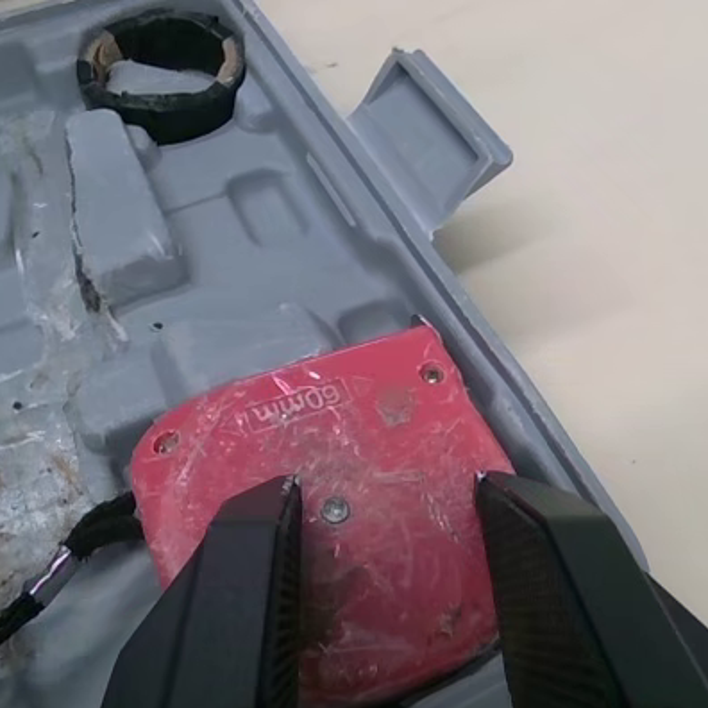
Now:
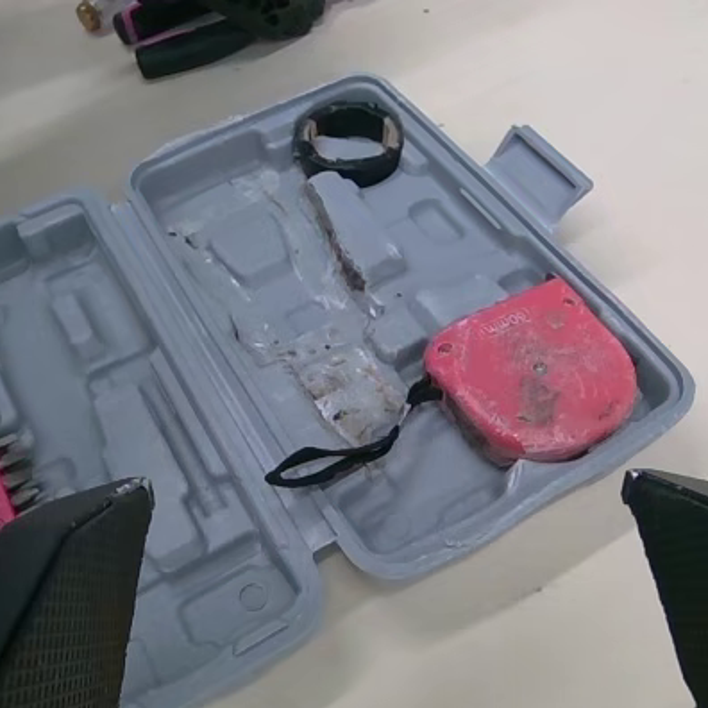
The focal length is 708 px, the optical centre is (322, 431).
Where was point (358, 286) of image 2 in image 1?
[92, 304]
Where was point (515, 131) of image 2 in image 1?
[398, 59]
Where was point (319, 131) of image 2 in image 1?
[125, 52]
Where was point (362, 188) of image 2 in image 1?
[160, 144]
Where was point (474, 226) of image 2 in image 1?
[321, 218]
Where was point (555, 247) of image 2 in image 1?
[431, 266]
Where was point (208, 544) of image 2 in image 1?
out of view
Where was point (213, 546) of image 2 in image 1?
out of view
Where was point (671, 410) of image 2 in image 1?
hidden
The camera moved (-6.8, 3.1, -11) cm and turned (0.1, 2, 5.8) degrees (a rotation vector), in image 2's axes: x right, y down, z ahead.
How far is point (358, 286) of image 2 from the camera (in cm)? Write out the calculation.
In image 1: (92, 304)
Lens distortion: small
Corrected for the turn = (92, 304) rotated by (-0.1, -2, -5.8) degrees = (53, 329)
Parallax in x = 53 − 358 = -305 px
Pixels from centre = 53 − 322 = -269 px
Depth = (focal length × move right − pixels from centre × move ahead) ÷ parallax = (708 × (-6.8) − (-269) × (-11)) ÷ (-305) = (-4814.4 − 2959) ÷ (-305) = -7773.4 ÷ (-305) = 25.5 cm
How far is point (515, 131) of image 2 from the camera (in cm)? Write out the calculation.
In image 1: (398, 59)
Lens distortion: small
Corrected for the turn = (398, 59) rotated by (-0.1, -2, -5.8) degrees = (335, 57)
Parallax in x = 335 − 515 = -180 px
Pixels from centre = 335 − 322 = 13 px
Depth = (focal length × move right − pixels from centre × move ahead) ÷ parallax = (708 × (-6.8) − 13 × (-11)) ÷ (-180) = (-4814.4 − (-143)) ÷ (-180) = -4671.4 ÷ (-180) = 26.0 cm
